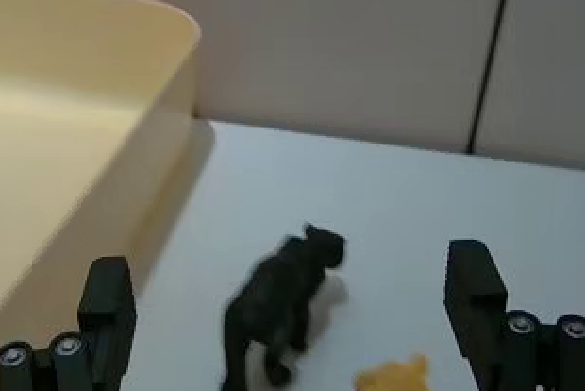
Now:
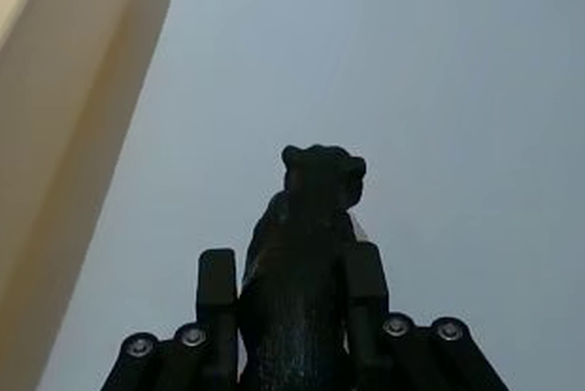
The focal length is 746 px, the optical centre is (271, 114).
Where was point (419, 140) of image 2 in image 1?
[367, 238]
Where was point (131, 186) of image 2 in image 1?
[182, 248]
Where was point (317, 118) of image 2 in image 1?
[303, 220]
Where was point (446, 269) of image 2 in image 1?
[374, 307]
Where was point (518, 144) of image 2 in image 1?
[431, 244]
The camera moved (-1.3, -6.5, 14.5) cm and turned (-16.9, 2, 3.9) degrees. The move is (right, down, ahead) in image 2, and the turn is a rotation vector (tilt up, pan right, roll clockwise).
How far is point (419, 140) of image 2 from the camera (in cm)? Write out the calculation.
Match in image 1: (367, 238)
Lens distortion: small
Corrected for the turn = (367, 238) rotated by (16.9, -2, -3.9) degrees = (341, 10)
Parallax in y = 10 − 140 = -130 px
Pixels from centre = 10 − 114 = -104 px
Depth = (focal length × move down − pixels from centre × move ahead) / parallax = (746 × (-6.5) − (-104) × 14.5) / (-130) = (-4849 − (-1508)) / (-130) = -3341 / (-130) = 25.7 cm
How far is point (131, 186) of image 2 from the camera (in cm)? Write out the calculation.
Match in image 1: (182, 248)
Lens distortion: small
Corrected for the turn = (182, 248) rotated by (16.9, -2, -3.9) degrees = (158, 33)
Parallax in y = 33 − 186 = -153 px
Pixels from centre = 33 − 114 = -81 px
Depth = (focal length × move down − pixels from centre × move ahead) / parallax = (746 × (-6.5) − (-81) × 14.5) / (-153) = (-4849 − (-1174.5)) / (-153) = -3674.5 / (-153) = 24.0 cm
